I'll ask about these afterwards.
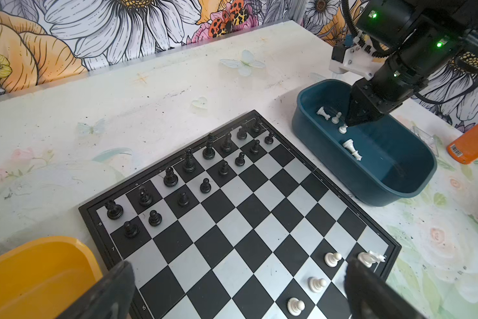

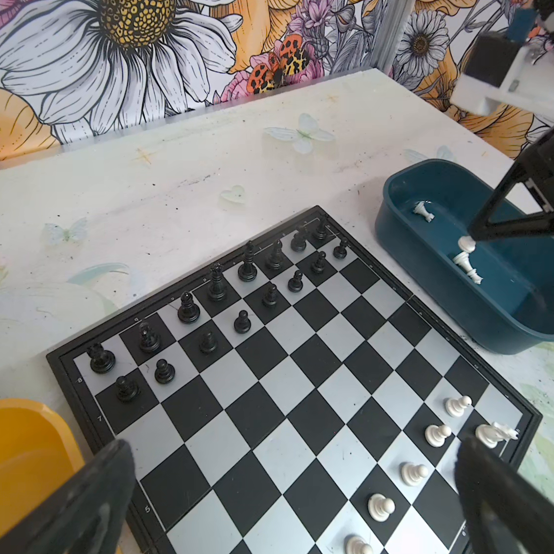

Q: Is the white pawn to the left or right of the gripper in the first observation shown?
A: Right
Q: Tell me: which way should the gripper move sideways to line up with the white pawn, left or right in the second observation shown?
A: Right
